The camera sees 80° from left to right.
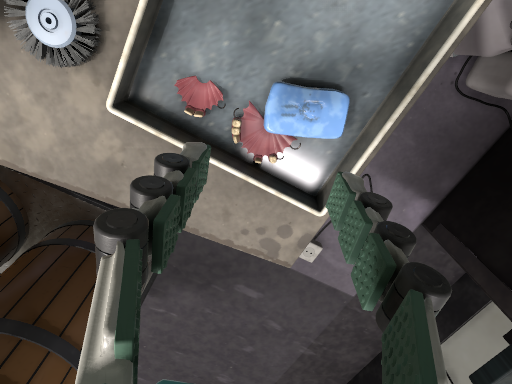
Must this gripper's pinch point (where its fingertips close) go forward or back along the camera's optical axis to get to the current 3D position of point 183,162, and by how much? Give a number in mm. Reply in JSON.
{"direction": "back", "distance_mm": 19}

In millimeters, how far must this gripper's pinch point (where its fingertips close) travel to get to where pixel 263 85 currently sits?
128

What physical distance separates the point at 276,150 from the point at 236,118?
0.043m

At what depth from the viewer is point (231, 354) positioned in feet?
5.081

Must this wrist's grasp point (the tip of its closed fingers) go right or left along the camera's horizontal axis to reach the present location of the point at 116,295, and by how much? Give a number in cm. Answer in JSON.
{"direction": "left", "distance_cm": 3.8}

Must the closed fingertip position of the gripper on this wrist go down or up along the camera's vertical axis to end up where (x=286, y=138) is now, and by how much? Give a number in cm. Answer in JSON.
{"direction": "up", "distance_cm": 4.5}

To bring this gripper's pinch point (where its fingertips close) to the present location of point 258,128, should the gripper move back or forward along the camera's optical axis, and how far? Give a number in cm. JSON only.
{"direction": "forward", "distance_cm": 10.8}

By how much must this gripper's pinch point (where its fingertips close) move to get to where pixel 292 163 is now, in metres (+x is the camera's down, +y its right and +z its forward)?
(-0.025, 0.026, 0.125)

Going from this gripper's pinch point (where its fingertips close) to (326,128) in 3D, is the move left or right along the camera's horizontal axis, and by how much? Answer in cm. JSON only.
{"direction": "right", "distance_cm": 4.8}

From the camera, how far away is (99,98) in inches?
9.94

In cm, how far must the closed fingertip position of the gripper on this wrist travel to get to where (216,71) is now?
13.7

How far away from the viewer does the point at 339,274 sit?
132.8 centimetres

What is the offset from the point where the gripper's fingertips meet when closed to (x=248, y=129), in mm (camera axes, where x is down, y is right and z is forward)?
(-52, -13, 107)

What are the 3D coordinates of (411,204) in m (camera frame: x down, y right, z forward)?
(0.048, 0.599, 1.180)

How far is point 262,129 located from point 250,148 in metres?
0.019

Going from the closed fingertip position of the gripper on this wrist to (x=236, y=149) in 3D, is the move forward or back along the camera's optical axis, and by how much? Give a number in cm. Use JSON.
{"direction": "forward", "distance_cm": 11.9}

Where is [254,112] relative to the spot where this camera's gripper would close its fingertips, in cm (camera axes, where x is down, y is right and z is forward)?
(-6.5, -0.8, 10.1)

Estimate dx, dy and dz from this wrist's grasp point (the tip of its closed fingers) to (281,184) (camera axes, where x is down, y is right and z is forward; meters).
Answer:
(-0.006, 0.016, 0.126)

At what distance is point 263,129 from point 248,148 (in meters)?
0.020

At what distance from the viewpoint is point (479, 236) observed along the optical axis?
3.184 feet
